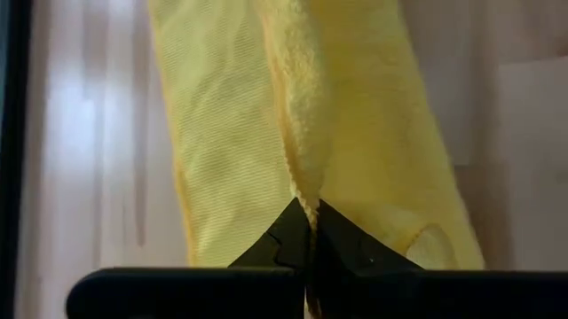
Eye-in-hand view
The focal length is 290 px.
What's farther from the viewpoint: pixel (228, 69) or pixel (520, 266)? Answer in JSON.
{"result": "pixel (228, 69)"}
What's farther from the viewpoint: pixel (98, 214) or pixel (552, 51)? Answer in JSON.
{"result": "pixel (98, 214)"}
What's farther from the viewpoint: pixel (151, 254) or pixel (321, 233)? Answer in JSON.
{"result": "pixel (151, 254)"}
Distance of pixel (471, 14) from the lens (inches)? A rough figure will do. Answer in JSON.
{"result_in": 5}
